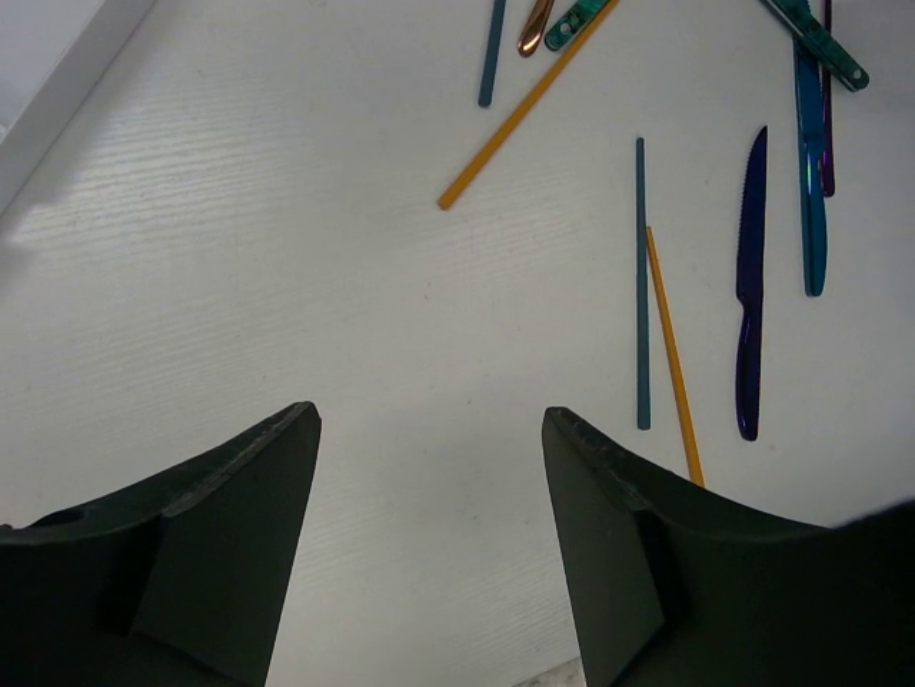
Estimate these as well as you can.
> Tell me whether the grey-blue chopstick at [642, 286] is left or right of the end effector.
Right.
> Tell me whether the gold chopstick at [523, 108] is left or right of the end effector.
Right.
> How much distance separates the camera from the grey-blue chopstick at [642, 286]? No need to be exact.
14 inches.
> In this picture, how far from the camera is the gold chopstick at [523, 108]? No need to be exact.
13 inches.
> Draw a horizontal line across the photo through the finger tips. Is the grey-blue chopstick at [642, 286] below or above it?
Above.
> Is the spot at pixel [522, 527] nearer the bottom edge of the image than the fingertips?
Yes.
